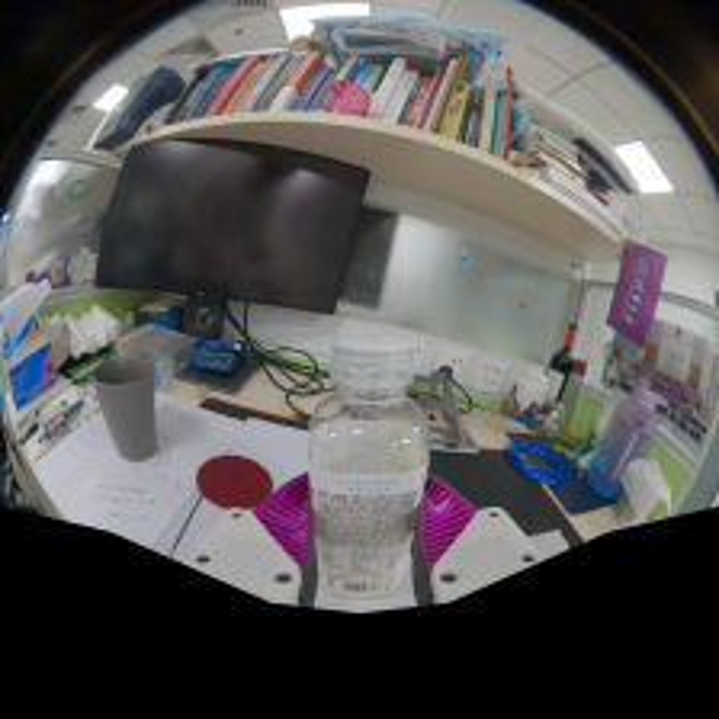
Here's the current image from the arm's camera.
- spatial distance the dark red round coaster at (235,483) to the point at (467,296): 623 millimetres.
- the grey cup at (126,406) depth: 203 millimetres.
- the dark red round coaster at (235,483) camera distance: 265 millimetres.
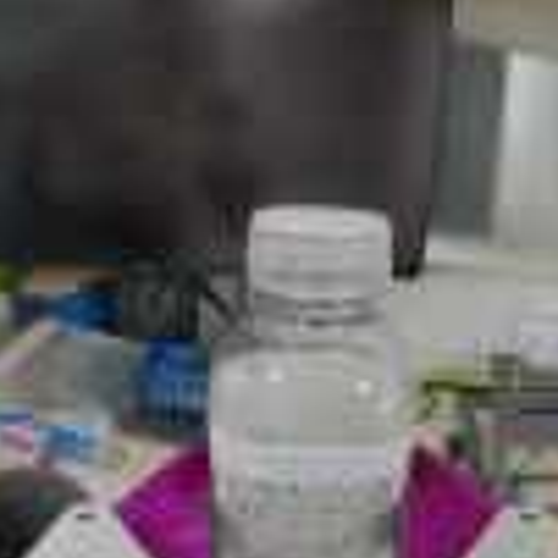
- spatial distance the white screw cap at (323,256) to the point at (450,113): 496 millimetres.
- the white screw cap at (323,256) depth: 98 millimetres.
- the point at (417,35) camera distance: 415 millimetres.
